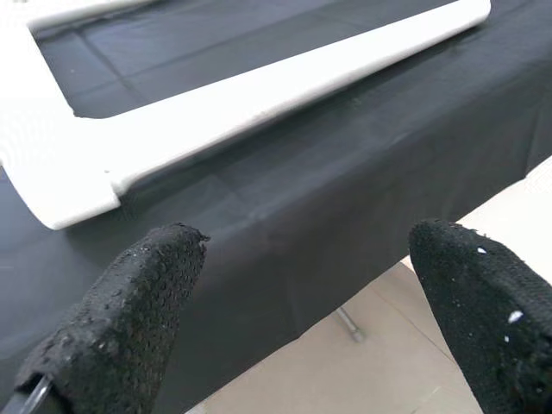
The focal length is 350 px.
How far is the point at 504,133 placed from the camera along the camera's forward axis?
1.041ft

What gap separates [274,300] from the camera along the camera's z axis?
243mm

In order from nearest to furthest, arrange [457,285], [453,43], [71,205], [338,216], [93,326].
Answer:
[93,326], [457,285], [71,205], [338,216], [453,43]

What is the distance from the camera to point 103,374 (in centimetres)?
5.6

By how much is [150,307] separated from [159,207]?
16.7 centimetres

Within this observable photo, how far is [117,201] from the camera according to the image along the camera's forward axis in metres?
0.213

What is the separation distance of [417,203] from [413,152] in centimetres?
4.8

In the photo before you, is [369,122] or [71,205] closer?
[71,205]

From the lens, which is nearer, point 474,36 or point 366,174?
point 366,174

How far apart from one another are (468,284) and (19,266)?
23.1cm

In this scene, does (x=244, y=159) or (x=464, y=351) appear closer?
(x=464, y=351)

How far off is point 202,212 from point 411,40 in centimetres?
23.7

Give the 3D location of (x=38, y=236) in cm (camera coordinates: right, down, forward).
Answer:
(-14.8, 1.8, 21.7)

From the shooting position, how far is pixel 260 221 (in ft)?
0.721

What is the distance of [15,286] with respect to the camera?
19.6cm

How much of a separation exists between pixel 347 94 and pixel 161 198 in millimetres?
171

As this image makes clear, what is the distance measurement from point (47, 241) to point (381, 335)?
75.7 cm

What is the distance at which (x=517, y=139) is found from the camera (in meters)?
0.332

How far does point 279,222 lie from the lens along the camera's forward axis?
8.81 inches

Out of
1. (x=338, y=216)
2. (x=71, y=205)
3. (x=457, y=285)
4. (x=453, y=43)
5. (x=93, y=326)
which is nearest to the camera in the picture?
(x=93, y=326)

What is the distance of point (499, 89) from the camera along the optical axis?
29.1cm

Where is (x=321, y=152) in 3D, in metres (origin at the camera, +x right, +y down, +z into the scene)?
(0.030, -0.039, 0.252)

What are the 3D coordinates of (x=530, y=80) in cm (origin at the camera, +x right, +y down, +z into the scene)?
(21.6, -10.8, 30.4)
